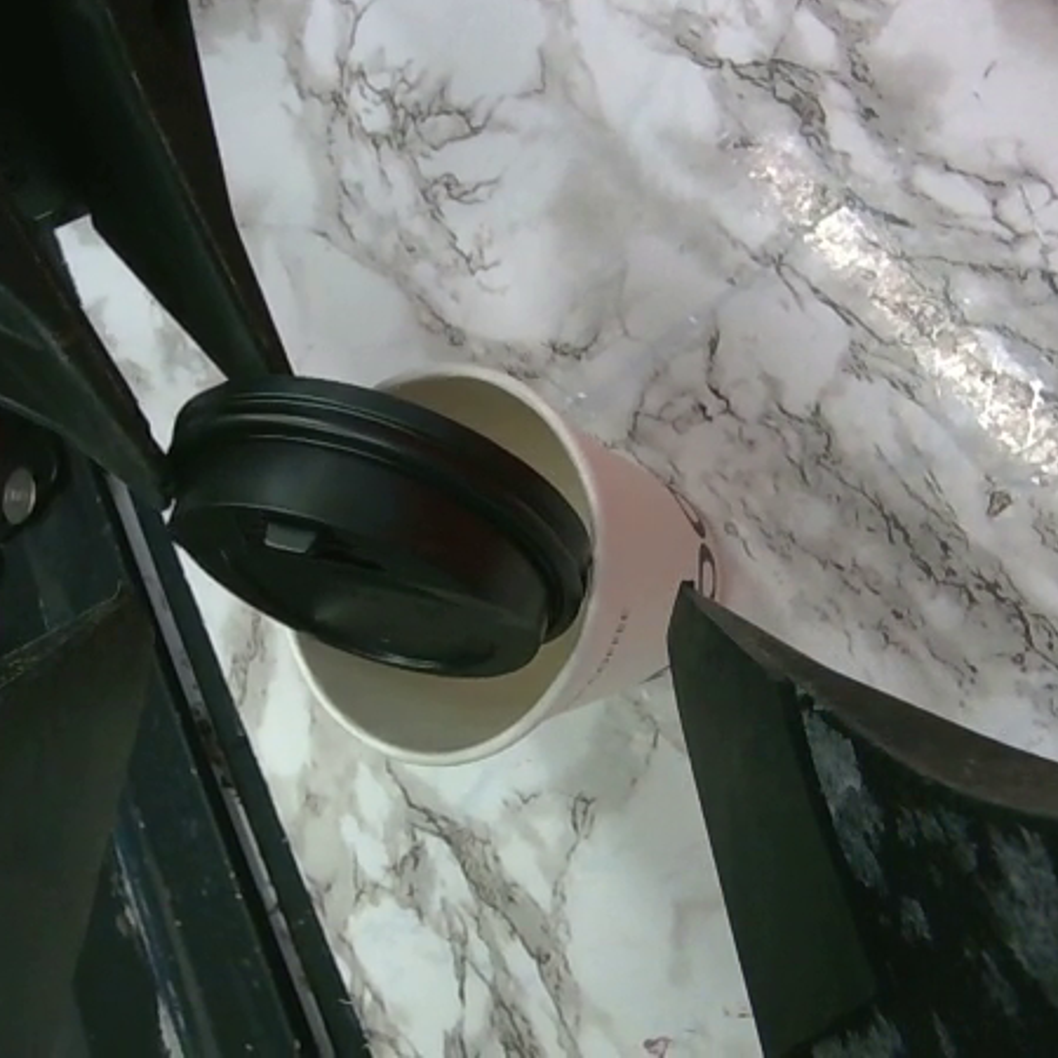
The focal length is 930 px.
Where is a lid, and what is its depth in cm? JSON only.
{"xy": [351, 511], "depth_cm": 15.9}
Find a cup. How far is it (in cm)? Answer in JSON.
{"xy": [424, 718], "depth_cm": 21.6}
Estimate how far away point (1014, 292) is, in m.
0.24
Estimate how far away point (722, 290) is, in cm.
28.6
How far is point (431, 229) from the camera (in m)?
0.36
